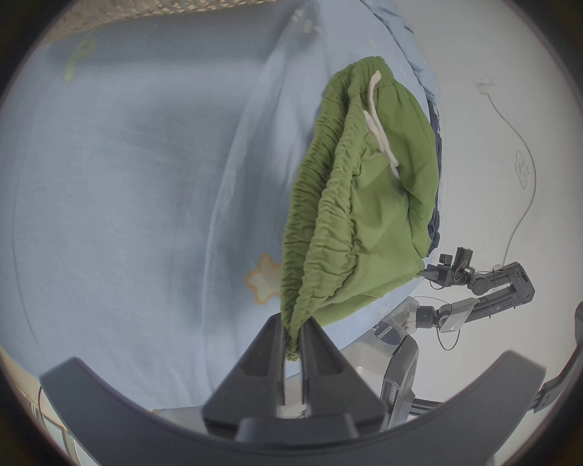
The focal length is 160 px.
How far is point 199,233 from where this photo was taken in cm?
7.9

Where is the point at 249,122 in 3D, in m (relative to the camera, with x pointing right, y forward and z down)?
(-0.026, 0.084, -0.069)

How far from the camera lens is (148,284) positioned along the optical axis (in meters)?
0.07

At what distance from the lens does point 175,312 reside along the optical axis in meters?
0.07

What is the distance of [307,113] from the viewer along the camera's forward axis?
0.356 feet

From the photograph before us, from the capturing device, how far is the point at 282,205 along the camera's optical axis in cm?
11.0

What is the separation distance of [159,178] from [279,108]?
90 mm

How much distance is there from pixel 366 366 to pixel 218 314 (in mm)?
263

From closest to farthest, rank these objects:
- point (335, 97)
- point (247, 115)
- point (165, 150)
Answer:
point (165, 150) → point (247, 115) → point (335, 97)

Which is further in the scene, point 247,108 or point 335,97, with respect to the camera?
point 335,97

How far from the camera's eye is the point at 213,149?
7.6 cm

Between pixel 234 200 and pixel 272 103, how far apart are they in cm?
7.3

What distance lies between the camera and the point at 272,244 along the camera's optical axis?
0.357ft

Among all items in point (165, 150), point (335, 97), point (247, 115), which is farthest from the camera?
point (335, 97)

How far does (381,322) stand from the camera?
11.79 inches

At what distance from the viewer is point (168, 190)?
0.218 feet

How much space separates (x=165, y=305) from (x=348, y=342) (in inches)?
10.10

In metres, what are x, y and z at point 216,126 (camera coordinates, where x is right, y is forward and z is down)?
(-0.042, 0.074, -0.061)

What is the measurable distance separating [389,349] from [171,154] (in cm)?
38.2

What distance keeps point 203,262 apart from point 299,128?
115mm

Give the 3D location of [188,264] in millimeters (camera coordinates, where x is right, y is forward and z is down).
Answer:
(-57, 78, 17)

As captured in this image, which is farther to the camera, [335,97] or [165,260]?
[335,97]
